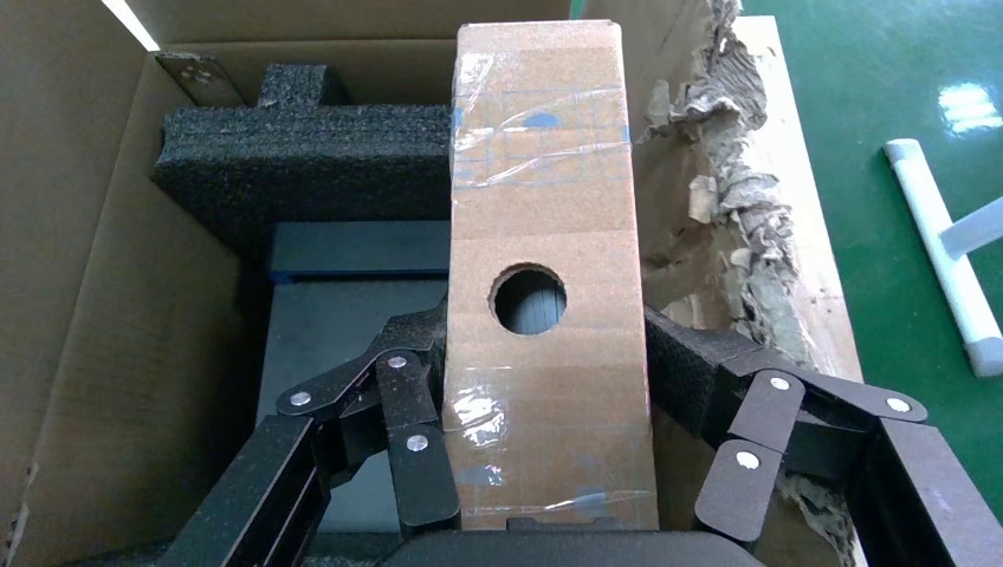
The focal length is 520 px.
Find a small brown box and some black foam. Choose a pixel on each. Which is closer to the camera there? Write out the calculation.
Small brown box: at (543, 214), depth ≈ 13.1 cm
Black foam: at (331, 165), depth ≈ 33.3 cm
Compare the depths: 13.1 < 33.3
Answer: small brown box
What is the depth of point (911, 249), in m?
1.31
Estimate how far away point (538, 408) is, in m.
0.12
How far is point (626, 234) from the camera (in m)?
0.13
